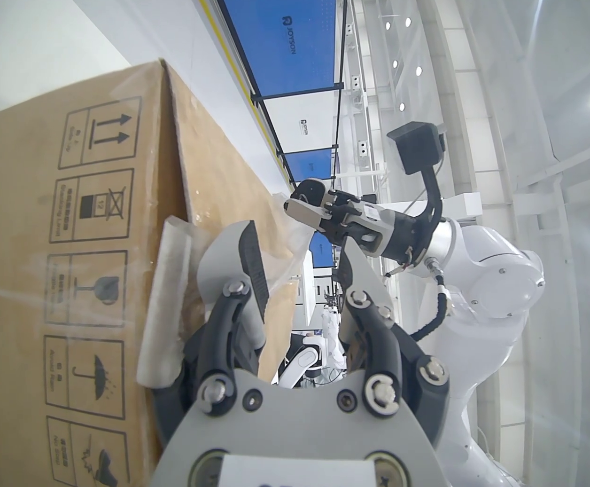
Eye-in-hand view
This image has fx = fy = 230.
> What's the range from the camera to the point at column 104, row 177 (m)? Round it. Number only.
0.10
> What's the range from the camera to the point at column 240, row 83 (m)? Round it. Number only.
2.43
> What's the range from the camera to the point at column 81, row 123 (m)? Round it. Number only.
0.11
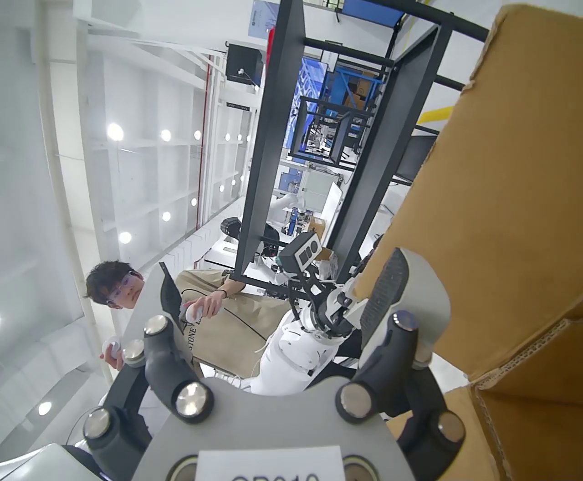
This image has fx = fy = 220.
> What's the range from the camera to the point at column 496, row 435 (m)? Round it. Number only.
0.14
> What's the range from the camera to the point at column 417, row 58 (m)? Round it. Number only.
0.51
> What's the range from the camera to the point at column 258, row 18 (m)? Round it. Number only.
2.76
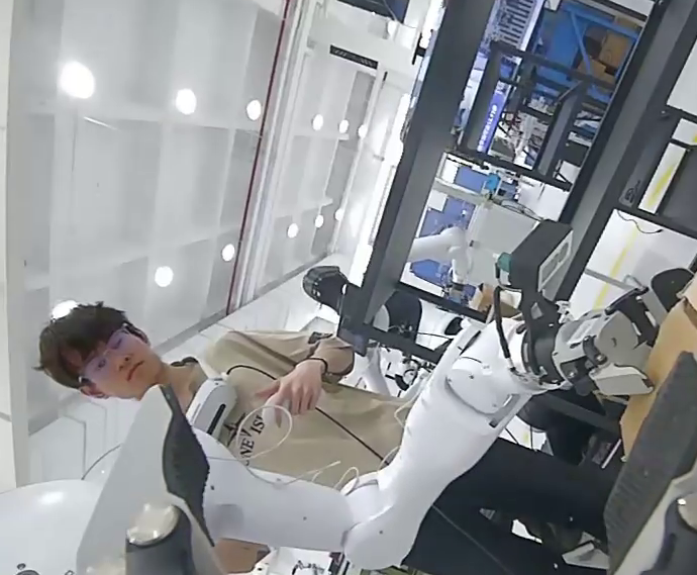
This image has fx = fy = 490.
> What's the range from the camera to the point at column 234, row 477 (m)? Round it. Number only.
0.59
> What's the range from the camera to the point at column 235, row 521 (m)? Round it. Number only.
0.59
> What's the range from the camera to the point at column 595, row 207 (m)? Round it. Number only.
0.79
